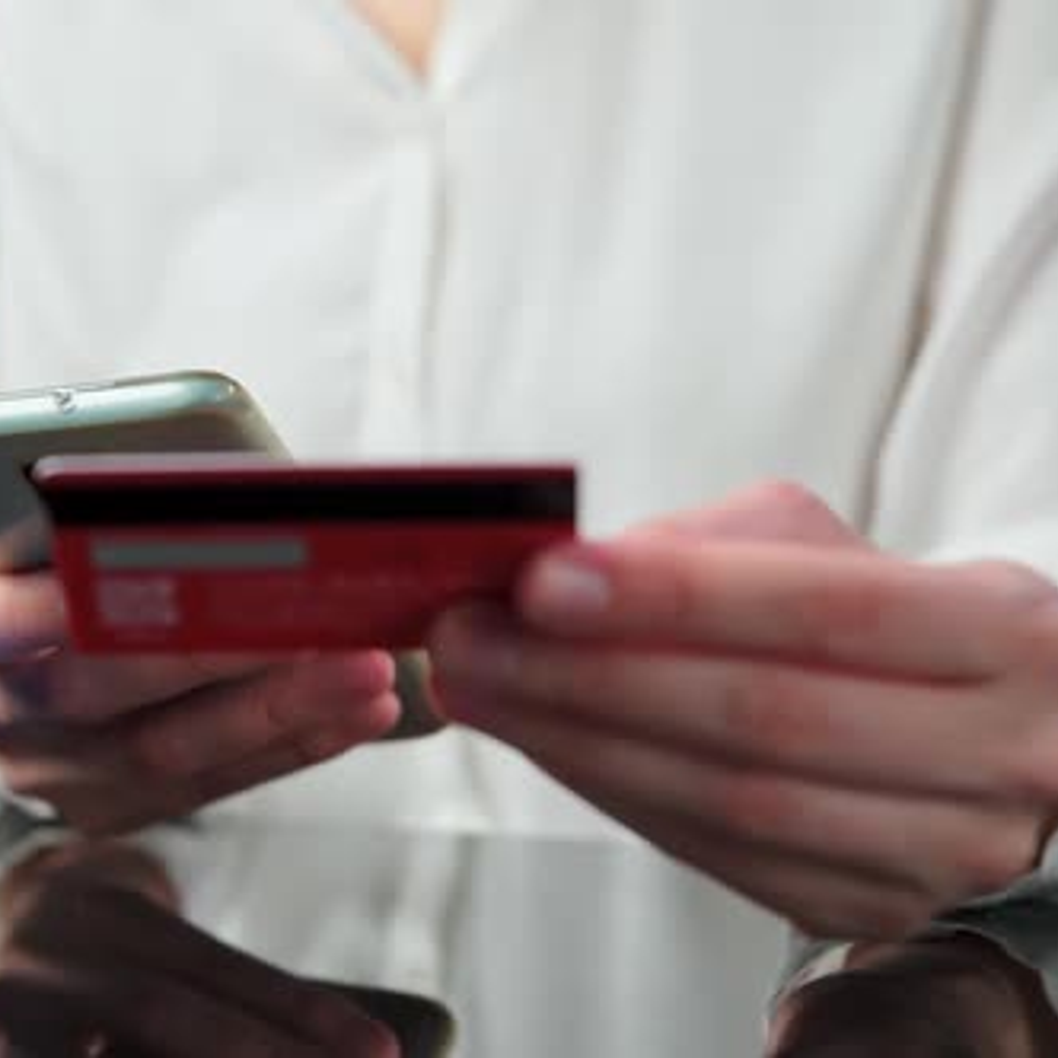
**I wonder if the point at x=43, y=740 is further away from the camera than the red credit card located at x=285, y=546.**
yes

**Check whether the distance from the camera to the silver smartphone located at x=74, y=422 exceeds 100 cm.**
no

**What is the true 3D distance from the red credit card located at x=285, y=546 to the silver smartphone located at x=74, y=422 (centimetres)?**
9.4

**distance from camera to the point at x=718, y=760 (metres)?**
0.576

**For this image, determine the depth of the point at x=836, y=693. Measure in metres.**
0.561

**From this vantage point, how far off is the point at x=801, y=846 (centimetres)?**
58.6

